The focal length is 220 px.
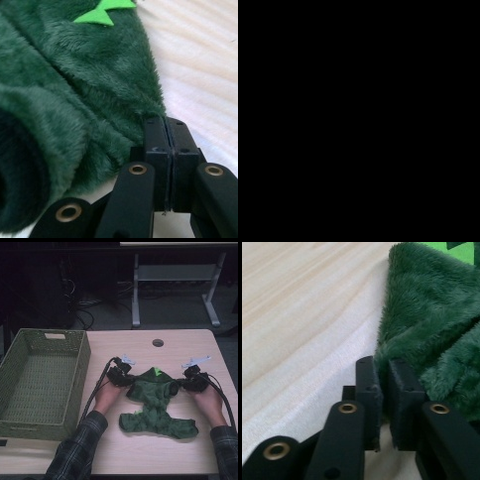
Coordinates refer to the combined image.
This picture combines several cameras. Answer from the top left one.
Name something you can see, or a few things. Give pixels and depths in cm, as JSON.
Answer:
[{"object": "bright green spikes", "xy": [99, 16], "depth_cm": 10.0}]

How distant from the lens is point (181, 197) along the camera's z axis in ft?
0.24

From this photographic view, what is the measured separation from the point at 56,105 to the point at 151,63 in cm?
4.6

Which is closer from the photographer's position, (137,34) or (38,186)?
(38,186)

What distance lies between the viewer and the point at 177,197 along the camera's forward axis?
0.243 feet

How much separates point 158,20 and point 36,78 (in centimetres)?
9.6

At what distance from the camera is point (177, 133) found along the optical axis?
84 mm

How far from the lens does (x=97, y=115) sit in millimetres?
97

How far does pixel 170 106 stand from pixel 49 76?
0.217ft

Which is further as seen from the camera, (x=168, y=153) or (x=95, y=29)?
(x=95, y=29)

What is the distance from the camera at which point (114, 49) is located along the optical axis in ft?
0.32

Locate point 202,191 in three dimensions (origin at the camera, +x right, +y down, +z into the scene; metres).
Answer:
(0.025, 0.021, 0.061)

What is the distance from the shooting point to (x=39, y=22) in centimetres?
10.4

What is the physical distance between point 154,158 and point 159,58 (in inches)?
3.27

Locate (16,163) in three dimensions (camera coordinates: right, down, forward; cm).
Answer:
(-2.9, 1.3, 6.6)

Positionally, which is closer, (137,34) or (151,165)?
(151,165)

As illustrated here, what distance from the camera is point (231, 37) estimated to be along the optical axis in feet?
0.45

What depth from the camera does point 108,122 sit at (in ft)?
0.32
